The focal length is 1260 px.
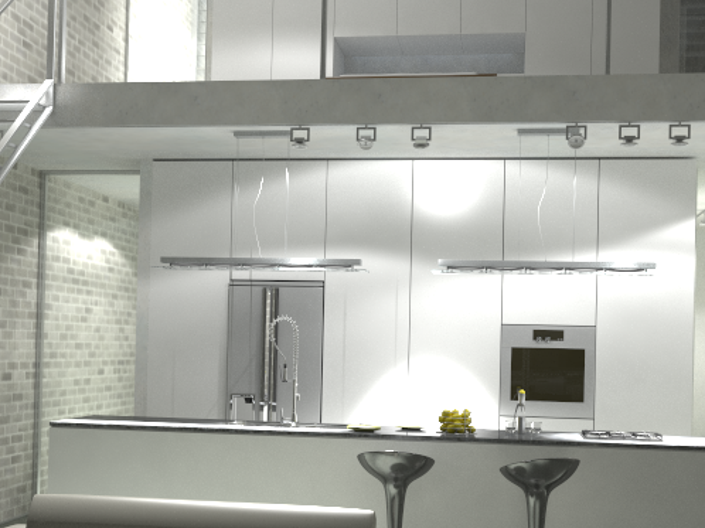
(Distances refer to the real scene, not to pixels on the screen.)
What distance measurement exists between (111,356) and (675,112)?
5.15 metres

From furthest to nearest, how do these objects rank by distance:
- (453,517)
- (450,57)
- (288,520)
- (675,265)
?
(450,57) → (675,265) → (453,517) → (288,520)

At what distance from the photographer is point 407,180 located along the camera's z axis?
984 cm

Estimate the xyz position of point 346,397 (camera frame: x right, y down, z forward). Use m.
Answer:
(-0.05, 1.04, 9.78)

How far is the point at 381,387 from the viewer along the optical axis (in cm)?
976

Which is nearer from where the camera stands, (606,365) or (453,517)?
(453,517)

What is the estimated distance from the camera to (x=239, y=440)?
7935mm

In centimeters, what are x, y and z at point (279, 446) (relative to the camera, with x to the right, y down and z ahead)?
(-46, 116, 790)

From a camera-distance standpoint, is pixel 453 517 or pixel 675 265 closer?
pixel 453 517

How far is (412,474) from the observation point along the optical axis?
23.8 ft

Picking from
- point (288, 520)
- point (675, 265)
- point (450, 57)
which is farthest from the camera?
point (450, 57)

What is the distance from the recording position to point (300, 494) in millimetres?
7867

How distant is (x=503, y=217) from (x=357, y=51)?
367 centimetres

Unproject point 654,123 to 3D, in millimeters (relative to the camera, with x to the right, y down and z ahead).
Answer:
(1932, -894, 8261)

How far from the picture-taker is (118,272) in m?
10.7

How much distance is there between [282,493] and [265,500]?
119mm

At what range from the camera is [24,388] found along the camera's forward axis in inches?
415

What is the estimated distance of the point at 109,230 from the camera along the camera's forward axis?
10.8 meters

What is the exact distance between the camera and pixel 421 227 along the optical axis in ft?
32.2

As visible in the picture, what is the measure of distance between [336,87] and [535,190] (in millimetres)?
2072

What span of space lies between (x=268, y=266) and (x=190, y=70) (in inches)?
197

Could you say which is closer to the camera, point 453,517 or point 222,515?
point 222,515

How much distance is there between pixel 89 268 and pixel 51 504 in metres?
4.63
